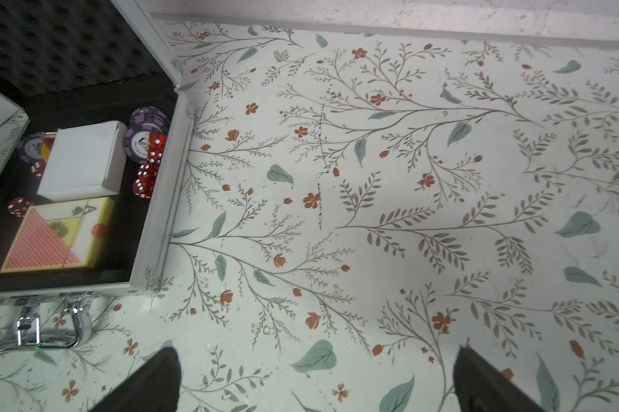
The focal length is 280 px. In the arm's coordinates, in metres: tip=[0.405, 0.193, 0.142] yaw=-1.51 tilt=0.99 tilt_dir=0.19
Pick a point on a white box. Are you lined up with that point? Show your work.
White box: pixel (84, 168)
Where the gripper would land if lowered straight down: (350, 371)
Error right in the image ~ -0.267 m
Error up in the image ~ 0.173 m
Image right, in the arm's axes = (cos(yaw), sin(yaw)) = (cos(-1.51), sin(-1.51)) = (0.061, -0.998)
Image up, in the arm's axes = (-sin(yaw), cos(yaw)) = (0.998, 0.061)
Move = error right * image right + error up * image up = -0.267 * (0.061, -0.998) + 0.173 * (0.998, 0.061) = (0.156, 0.277) m
Goal = tip + move = (0.405, 0.193) + (0.156, 0.277) = (0.561, 0.470) m
Length of the move = sqrt(0.156**2 + 0.277**2) = 0.318 m
Lined up (within 0.02 m)? 0.318 >= 0.02, so no
